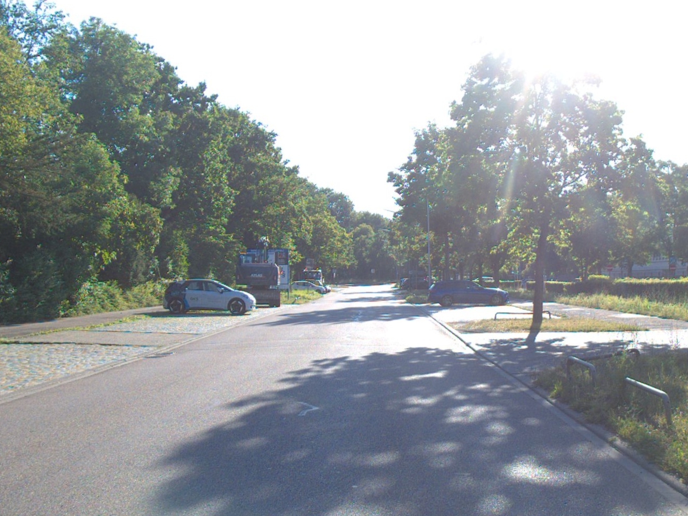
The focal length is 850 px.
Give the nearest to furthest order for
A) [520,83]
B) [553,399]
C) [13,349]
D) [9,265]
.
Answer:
1. [553,399]
2. [13,349]
3. [520,83]
4. [9,265]

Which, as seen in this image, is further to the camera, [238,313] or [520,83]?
[238,313]

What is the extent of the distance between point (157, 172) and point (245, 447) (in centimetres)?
4675

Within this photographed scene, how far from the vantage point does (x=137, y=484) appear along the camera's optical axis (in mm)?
6447

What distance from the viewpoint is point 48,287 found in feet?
104

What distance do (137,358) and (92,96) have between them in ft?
110

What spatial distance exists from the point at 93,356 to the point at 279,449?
12.3 m

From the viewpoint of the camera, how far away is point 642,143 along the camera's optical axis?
25.3 m

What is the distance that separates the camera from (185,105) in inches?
2329

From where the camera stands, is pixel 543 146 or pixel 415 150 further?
pixel 415 150

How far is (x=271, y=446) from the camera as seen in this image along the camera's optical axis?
7826 millimetres

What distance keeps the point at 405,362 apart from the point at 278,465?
9.00m

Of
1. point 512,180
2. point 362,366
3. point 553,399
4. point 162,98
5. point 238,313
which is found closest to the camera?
point 553,399

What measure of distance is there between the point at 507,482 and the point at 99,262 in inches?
1376

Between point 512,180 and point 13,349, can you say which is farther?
point 512,180

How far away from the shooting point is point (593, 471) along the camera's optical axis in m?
6.68

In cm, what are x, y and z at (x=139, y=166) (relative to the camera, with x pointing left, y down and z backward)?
(1256, -537, -5297)

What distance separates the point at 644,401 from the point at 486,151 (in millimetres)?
19967

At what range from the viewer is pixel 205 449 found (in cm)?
767

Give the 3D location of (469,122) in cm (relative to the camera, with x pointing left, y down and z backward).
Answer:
(-420, -434, -2822)

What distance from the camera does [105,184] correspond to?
35.0 m

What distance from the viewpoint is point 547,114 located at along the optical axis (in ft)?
86.0

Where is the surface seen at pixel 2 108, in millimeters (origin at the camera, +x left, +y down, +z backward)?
(12098, -5070, -30856)
